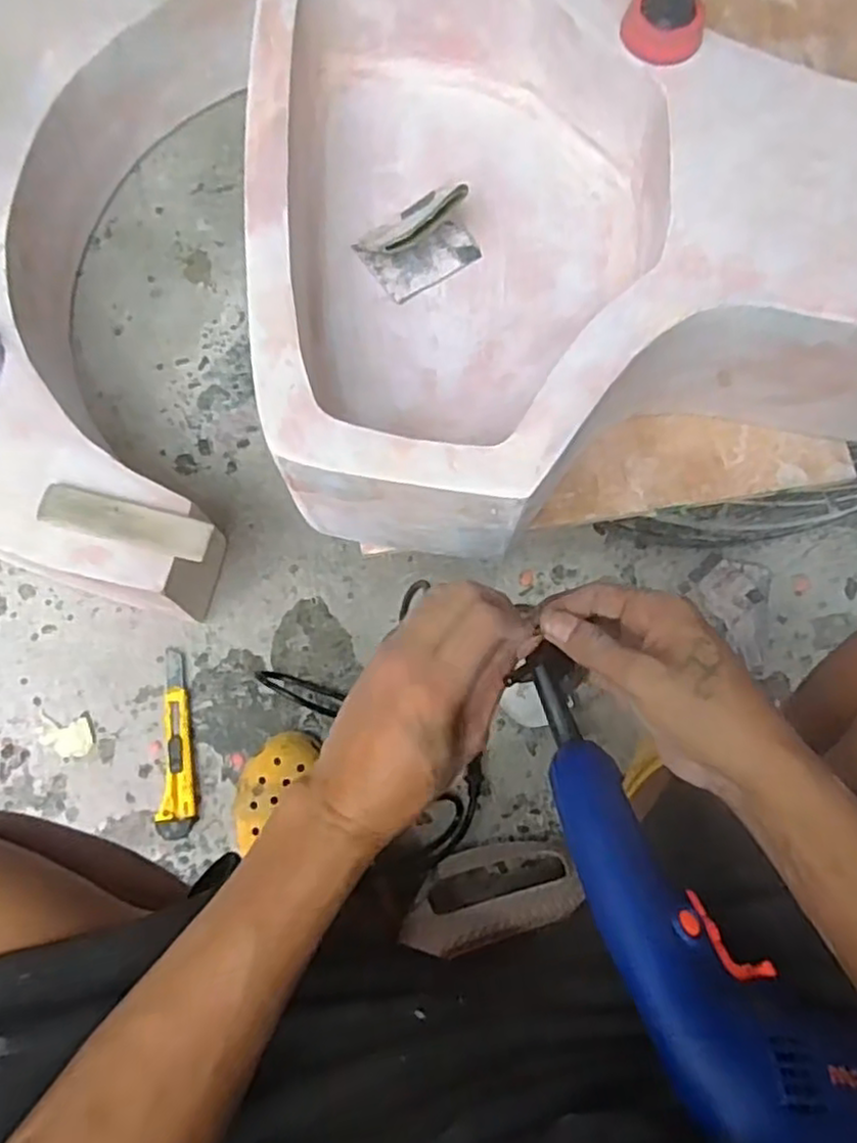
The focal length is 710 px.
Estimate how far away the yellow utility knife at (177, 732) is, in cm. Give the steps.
Edge pixels: (184, 654), (171, 840)
Actual size across the view ≈ 18.7 cm
Apparent size = √((184 − 171)² + (840 − 654)²) = 186 px
Depth = focal length × actual size / apparent size = 710 × 18.7 / 186 = 71.4 cm
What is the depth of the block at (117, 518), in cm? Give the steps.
Edge pixels: (41, 500), (209, 544)
Actual size across the view ≈ 15.5 cm
Apparent size = √((209 − 41)² + (544 − 500)²) = 174 px
Depth = focal length × actual size / apparent size = 710 × 15.5 / 174 = 63.2 cm
